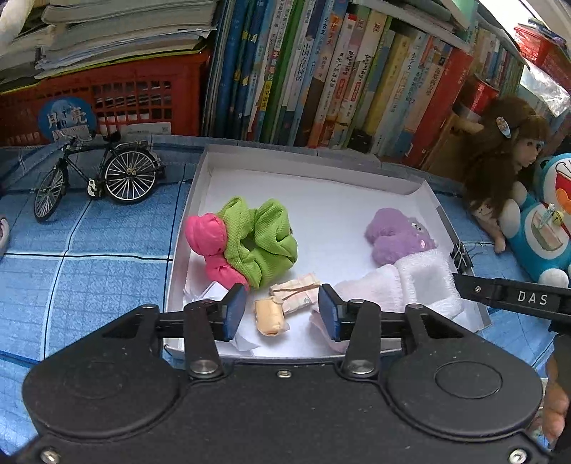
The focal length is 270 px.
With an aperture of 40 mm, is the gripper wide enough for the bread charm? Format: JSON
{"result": true}
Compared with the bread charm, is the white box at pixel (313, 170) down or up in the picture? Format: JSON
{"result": "up"}
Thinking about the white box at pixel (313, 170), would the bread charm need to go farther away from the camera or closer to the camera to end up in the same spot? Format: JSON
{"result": "farther"}
